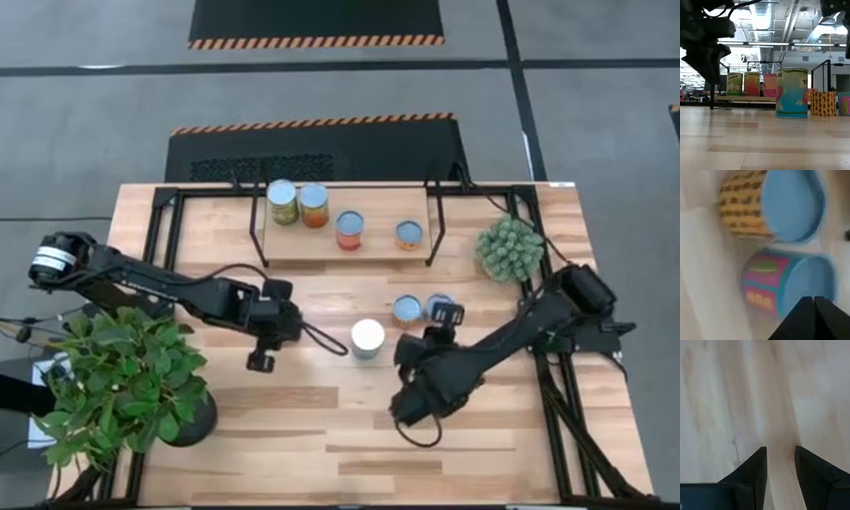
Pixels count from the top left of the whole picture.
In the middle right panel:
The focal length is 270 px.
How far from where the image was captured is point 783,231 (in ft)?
0.66

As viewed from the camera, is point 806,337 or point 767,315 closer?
point 806,337

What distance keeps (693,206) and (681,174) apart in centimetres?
2.4

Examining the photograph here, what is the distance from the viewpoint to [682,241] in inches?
8.40

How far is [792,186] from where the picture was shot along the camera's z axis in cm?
20.2

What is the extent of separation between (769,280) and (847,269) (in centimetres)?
17.8

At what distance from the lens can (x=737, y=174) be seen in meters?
0.21

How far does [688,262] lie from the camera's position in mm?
219

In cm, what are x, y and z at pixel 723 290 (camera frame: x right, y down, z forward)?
(-3.6, 3.1, 24.2)

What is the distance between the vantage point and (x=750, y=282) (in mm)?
240

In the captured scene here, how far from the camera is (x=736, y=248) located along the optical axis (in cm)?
24.6

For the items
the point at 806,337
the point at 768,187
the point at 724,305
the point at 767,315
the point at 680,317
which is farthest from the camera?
the point at 767,315

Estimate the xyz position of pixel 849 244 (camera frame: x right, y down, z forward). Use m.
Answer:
(0.114, -0.014, 0.359)

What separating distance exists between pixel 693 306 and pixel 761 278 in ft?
0.19

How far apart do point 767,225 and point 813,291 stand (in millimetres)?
83

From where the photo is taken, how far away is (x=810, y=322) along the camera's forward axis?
0.08 metres

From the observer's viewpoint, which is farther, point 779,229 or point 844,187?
point 844,187

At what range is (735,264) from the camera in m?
0.25

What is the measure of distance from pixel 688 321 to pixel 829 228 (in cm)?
19.3

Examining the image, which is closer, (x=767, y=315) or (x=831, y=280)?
(x=831, y=280)

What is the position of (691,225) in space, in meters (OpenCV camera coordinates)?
(-0.056, -0.022, 0.217)

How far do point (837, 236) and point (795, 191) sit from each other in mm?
154

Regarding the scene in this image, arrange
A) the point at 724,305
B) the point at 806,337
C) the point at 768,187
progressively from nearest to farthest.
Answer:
the point at 806,337 → the point at 768,187 → the point at 724,305
